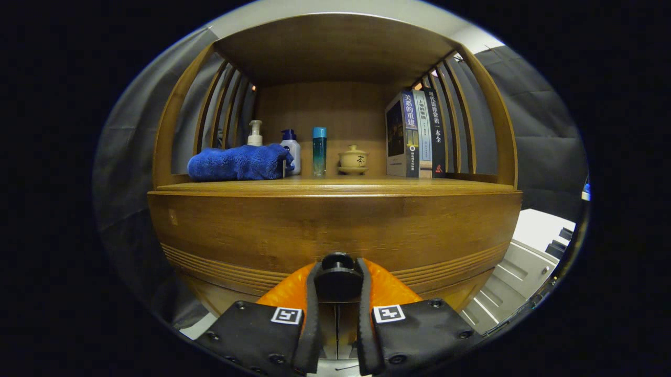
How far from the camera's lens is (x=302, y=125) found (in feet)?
1.599

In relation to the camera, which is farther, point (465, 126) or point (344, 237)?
point (465, 126)

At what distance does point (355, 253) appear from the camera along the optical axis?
0.150 meters

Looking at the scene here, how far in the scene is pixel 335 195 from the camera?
141 millimetres

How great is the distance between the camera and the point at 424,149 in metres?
0.345

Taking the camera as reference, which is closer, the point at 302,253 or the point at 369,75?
the point at 302,253

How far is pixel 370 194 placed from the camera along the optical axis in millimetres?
142

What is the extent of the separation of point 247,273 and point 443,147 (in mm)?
460

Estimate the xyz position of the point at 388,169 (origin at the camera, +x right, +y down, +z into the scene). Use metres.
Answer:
(0.145, -0.089, 0.494)

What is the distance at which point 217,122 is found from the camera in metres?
0.285

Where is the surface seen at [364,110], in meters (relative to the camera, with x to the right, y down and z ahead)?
(0.077, -0.314, 0.487)

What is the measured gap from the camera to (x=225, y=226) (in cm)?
14.2

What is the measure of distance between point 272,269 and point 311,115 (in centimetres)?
50.2

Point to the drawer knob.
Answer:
[337, 277]

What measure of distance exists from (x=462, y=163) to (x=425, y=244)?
27.7 centimetres

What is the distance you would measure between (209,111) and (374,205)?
0.400 m

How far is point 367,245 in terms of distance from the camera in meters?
0.149

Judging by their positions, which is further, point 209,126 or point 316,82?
point 316,82
